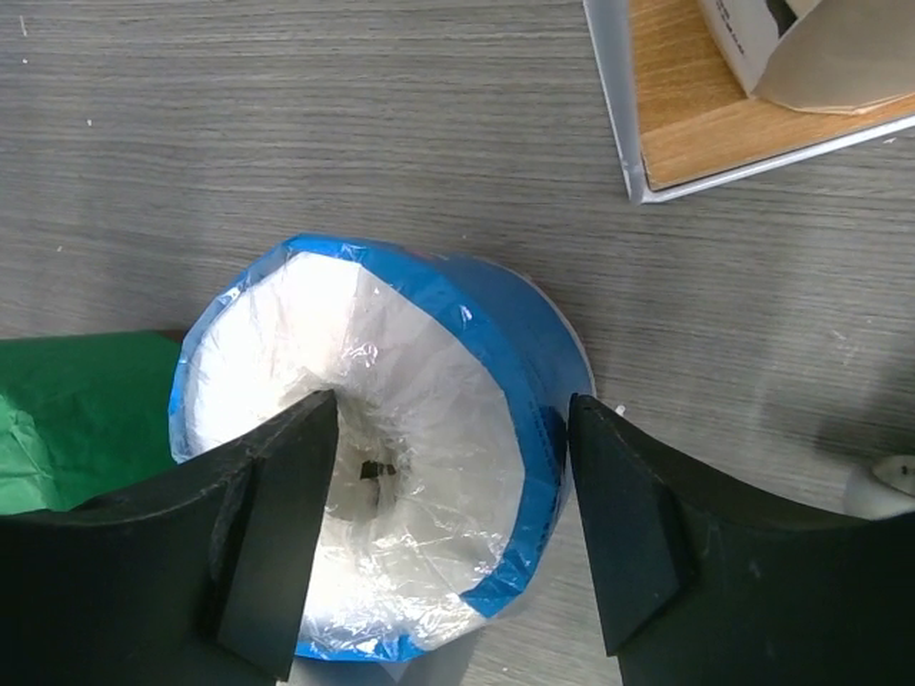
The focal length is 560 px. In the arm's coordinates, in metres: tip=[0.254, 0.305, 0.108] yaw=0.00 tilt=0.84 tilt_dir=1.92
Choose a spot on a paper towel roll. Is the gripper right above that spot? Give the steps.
Paper towel roll: at (452, 365)
Spot straight below the gripper: (449, 409)
Error right in the picture ≈ 0.006 m
Error up in the picture ≈ 0.015 m
Picture right, in the arm's axes = (cos(yaw), sin(yaw)) = (cos(0.00), sin(0.00)) = (1.000, 0.000)
Picture up, in the arm's axes = (-sin(yaw), cos(yaw)) = (0.000, 1.000)
Move = error right × picture right + error up × picture up = 0.006 × (1.000, 0.000) + 0.015 × (0.000, 1.000) = (0.006, 0.015) m
Target = tip + move = (0.254, 0.305) + (0.006, 0.015) = (0.260, 0.320) m
Length of the move = √(0.006² + 0.015²) = 0.016 m
Lined up (within 0.02 m)? 0.016 < 0.02, so yes
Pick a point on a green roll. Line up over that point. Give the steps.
Green roll: at (83, 399)
Spot straight below the gripper: (449, 409)
Error right in the picture ≈ -0.142 m
Error up in the picture ≈ -0.008 m
Picture right, in the arm's axes = (cos(yaw), sin(yaw)) = (cos(0.00), sin(0.00)) = (1.000, 0.000)
Picture up, in the arm's axes = (-sin(yaw), cos(yaw)) = (0.000, 1.000)
Move = error right × picture right + error up × picture up = -0.142 × (1.000, 0.000) + (-0.008) × (0.000, 1.000) = (-0.142, -0.008) m
Target = tip + move = (0.254, 0.305) + (-0.142, -0.008) = (0.112, 0.297) m
Length of the move = √((-0.142)² + (-0.008)²) = 0.142 m
Lined up before moving (within 0.02 m)? 0.142 ≥ 0.02, so no
